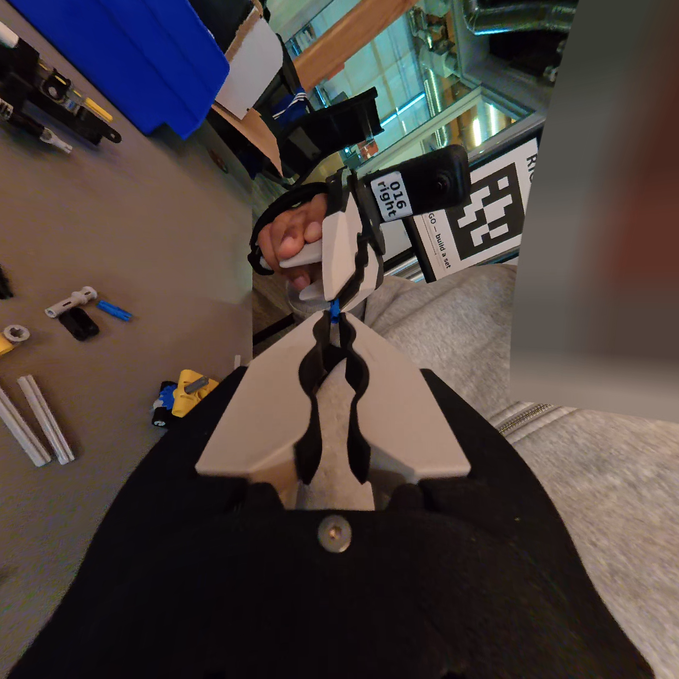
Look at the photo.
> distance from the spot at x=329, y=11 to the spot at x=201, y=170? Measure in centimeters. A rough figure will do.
They're about 516 cm apart.
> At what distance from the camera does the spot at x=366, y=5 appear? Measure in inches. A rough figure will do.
75 in.
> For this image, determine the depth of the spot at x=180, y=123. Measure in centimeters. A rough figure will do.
Depth: 26 cm.
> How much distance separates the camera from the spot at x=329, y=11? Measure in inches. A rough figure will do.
I'd say 142 in.
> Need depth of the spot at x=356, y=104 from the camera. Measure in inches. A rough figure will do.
Estimated at 51 in.
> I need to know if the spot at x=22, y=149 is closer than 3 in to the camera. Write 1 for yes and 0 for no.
0
